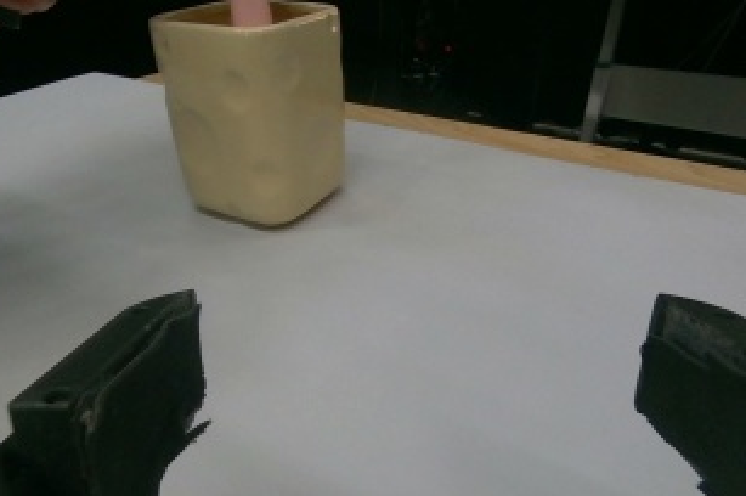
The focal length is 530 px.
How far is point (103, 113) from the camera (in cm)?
49.6
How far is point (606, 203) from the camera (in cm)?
33.3
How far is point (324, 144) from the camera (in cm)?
31.1
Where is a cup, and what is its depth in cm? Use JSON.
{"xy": [253, 115], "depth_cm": 26.6}
